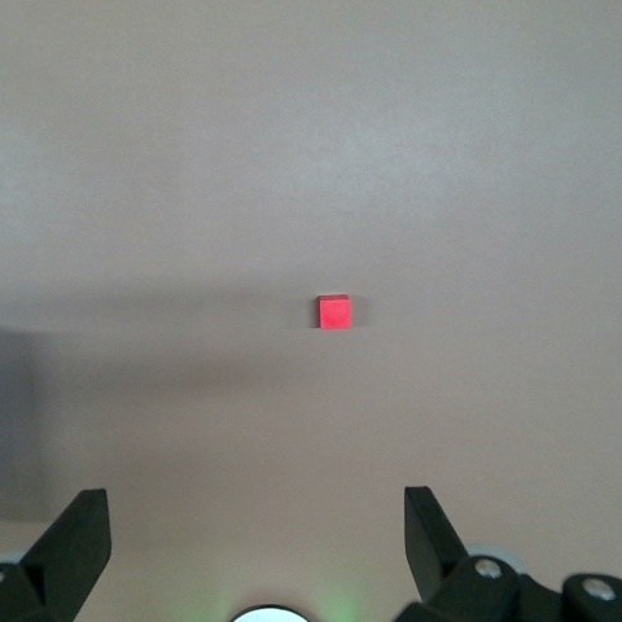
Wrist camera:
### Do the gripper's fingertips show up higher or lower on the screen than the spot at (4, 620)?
Higher

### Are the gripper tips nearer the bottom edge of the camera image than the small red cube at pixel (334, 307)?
Yes

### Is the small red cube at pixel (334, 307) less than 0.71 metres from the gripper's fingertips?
Yes

